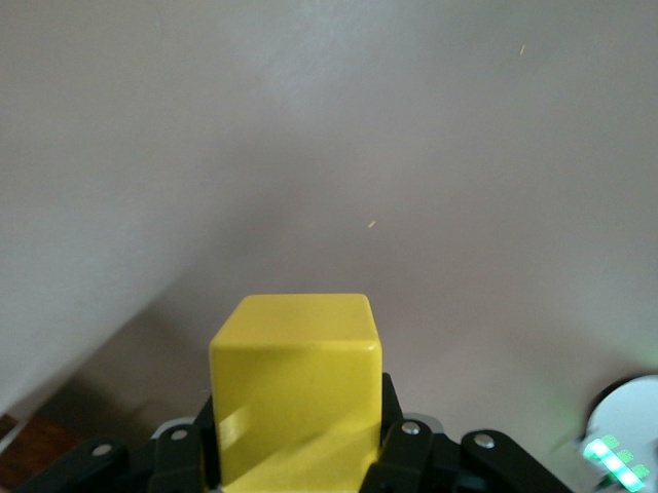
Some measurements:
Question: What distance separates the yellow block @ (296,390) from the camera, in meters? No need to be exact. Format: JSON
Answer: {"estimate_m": 0.11}

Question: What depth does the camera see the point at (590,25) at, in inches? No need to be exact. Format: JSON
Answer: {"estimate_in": 16}

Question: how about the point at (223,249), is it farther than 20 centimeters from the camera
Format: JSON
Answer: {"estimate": true}

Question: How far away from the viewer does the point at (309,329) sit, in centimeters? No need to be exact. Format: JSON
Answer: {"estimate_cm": 12}

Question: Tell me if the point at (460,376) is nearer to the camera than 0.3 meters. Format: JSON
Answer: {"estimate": false}

